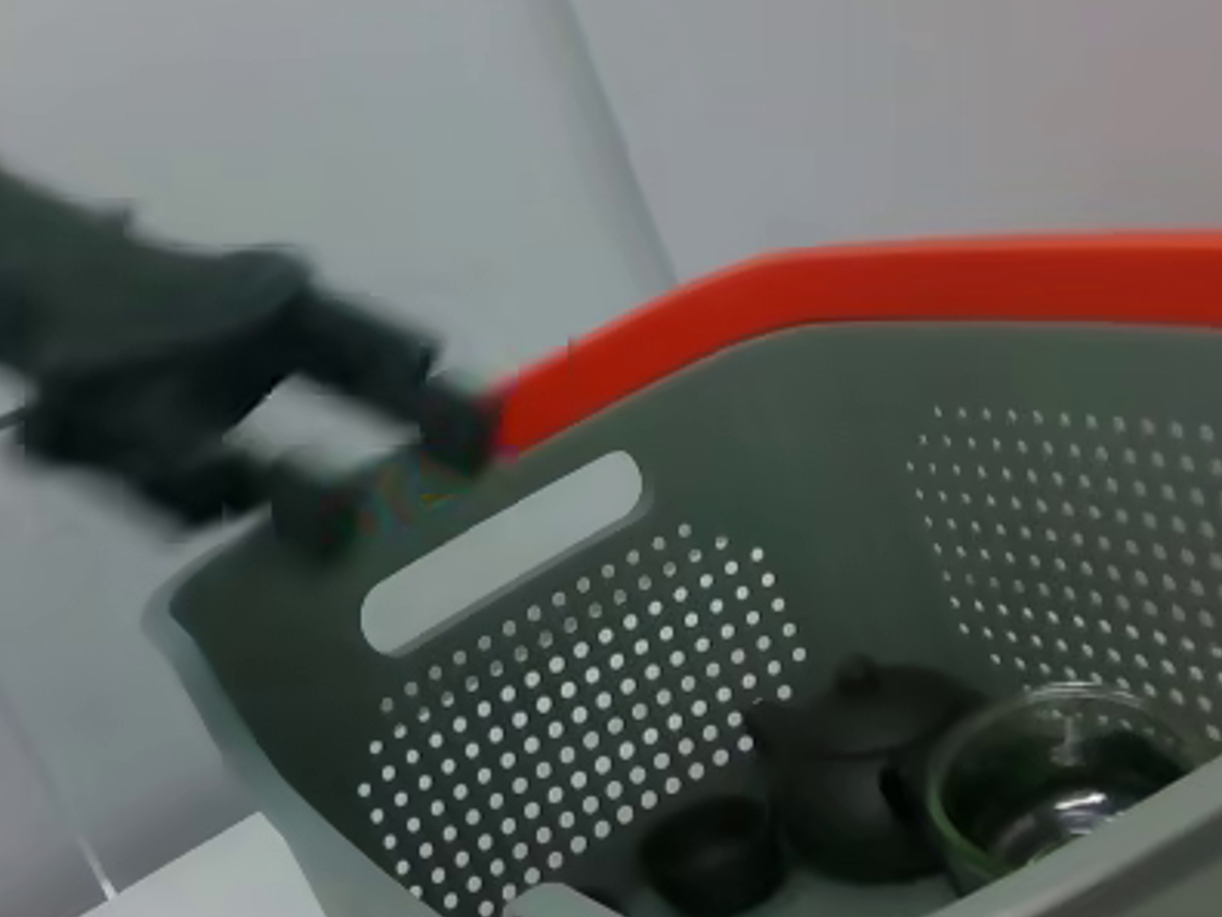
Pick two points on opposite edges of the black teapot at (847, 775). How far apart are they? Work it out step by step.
Physical size: about 7.0 cm
Edge pixels: (824, 872), (875, 662)
Apparent size = sqrt((875 - 824)^2 + (872 - 662)^2) = 216 px
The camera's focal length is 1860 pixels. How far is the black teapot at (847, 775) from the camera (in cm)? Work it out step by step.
Depth = focal length * physical size / apparent size = 1860 * 7.0 / 216 = 60.3 cm
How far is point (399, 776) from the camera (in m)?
0.61
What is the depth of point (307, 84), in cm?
82.2
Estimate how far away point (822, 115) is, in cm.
69.8
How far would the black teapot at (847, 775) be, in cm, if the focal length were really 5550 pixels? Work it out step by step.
Depth = focal length * physical size / apparent size = 5550 * 7.0 / 216 = 179.9 cm
